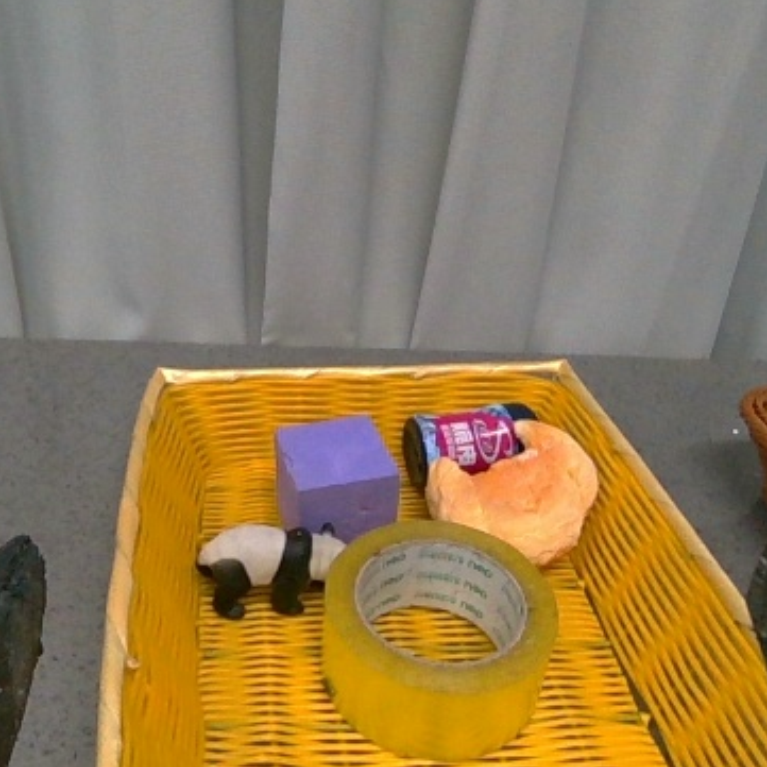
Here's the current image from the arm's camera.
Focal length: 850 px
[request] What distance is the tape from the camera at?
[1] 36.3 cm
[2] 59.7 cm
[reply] [1]
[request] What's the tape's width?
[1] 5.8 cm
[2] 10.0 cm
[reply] [2]
